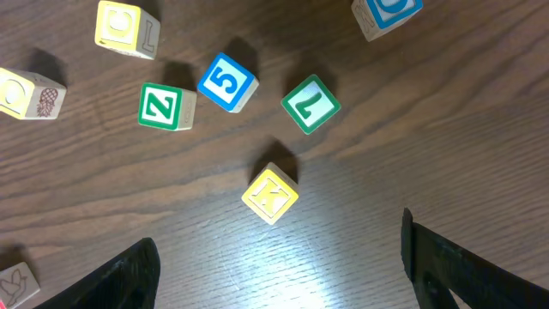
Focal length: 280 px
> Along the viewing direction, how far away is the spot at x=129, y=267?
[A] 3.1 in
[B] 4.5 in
[A] 3.1 in
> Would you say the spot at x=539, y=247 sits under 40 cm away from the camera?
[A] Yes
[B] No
[A] Yes
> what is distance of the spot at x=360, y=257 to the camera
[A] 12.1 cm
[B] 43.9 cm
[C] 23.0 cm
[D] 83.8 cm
[C] 23.0 cm
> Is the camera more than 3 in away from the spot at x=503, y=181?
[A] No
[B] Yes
[B] Yes
